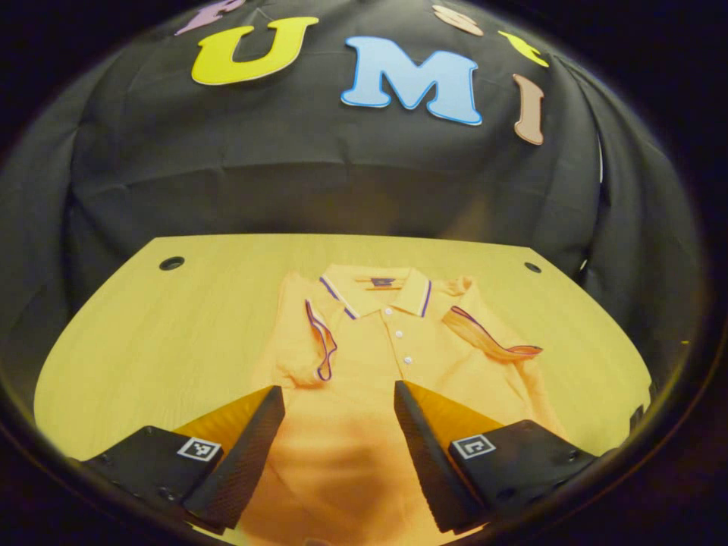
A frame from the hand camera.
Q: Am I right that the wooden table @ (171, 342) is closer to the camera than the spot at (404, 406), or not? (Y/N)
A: N.
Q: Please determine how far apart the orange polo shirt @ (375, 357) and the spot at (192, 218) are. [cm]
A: 62.9 cm.
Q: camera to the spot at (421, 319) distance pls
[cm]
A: 31.9 cm.
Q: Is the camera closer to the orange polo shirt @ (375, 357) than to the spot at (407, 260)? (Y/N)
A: Y.
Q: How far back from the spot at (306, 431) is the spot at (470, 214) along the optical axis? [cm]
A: 47.2 cm.
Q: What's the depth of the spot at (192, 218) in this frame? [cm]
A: 53.8 cm.
